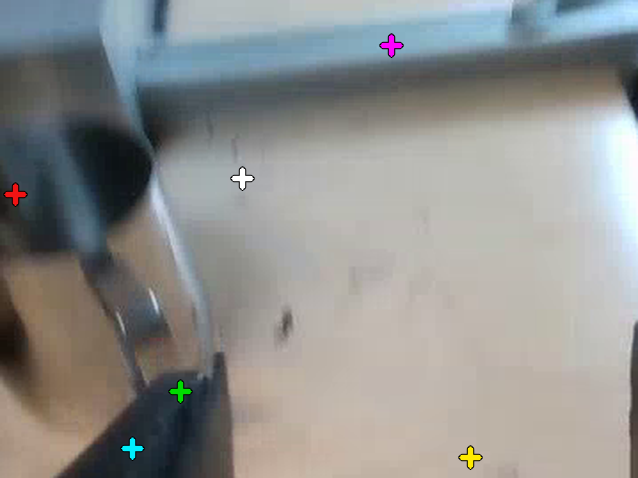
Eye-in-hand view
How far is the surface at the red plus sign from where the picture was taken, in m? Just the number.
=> 0.382
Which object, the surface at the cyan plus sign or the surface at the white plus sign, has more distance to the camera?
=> surface at the white plus sign
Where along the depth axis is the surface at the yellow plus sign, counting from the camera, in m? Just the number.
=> 0.367
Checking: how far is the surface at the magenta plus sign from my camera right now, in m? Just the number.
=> 0.488
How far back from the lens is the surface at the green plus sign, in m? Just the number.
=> 0.113
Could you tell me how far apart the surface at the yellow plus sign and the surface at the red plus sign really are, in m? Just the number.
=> 0.179
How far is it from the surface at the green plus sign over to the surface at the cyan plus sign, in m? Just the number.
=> 0.013
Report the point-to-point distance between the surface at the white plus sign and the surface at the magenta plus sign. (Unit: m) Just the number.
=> 0.091
